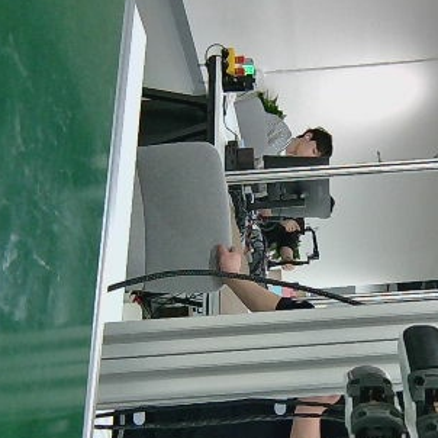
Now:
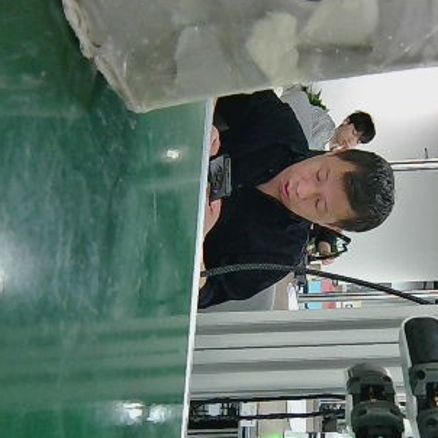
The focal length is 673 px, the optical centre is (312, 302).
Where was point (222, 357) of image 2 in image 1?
[154, 365]
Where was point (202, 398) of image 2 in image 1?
[135, 407]
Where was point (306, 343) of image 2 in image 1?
[239, 348]
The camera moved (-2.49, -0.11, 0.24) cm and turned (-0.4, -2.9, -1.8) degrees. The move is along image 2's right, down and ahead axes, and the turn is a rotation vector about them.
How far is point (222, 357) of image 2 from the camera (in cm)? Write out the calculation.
Match in image 1: (154, 365)
Lens distortion: small
Corrected for the turn = (154, 365) rotated by (0.4, 2.9, 1.8) degrees = (188, 355)
Parallax in x = 188 - 222 = -34 px
Pixels from centre = 188 - 312 = -124 px
Depth = (focal length · move right - pixels from centre · move ahead) / parallax = (673 · (-2.49) - (-124) · 0.24) / (-34) = (-1675.77 - (-29.76)) / (-34) = -1646.01 / (-34) = 48.4 cm
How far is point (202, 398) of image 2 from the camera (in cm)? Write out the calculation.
Match in image 1: (135, 407)
Lens distortion: small
Corrected for the turn = (135, 407) rotated by (0.4, 2.9, 1.8) degrees = (168, 396)
Parallax in x = 168 - 202 = -34 px
Pixels from centre = 168 - 312 = -144 px
Depth = (focal length · move right - pixels from centre · move ahead) / parallax = (673 · (-2.49) - (-144) · 0.24) / (-34) = (-1675.77 - (-34.56)) / (-34) = -1641.21 / (-34) = 48.3 cm
